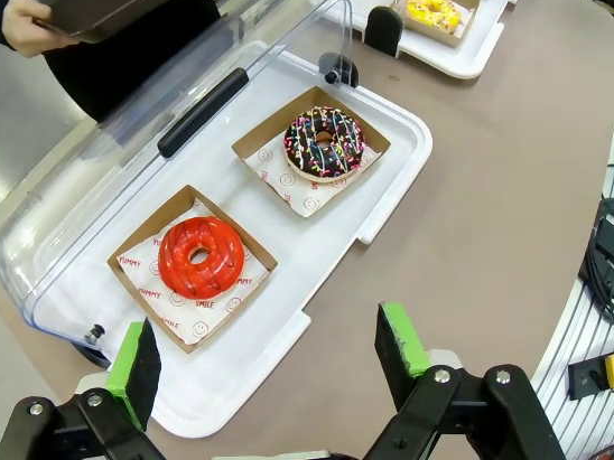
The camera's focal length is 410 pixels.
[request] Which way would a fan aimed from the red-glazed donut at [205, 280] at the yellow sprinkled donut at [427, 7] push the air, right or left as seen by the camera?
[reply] right
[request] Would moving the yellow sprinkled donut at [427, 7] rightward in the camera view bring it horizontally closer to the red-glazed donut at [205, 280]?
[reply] no
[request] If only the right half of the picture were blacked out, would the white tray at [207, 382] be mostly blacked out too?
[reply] no
